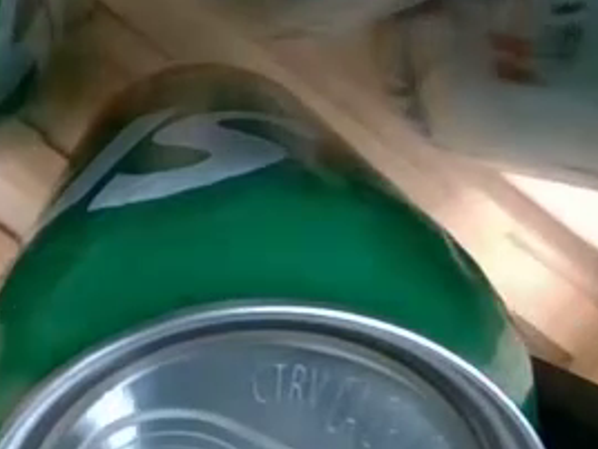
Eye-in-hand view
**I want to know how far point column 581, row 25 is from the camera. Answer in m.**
0.095

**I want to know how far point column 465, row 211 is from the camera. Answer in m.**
0.209

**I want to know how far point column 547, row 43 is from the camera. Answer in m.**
0.104

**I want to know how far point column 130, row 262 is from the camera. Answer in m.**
0.069

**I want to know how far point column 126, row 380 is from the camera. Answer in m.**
0.061

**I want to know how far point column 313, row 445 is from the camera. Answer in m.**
0.068

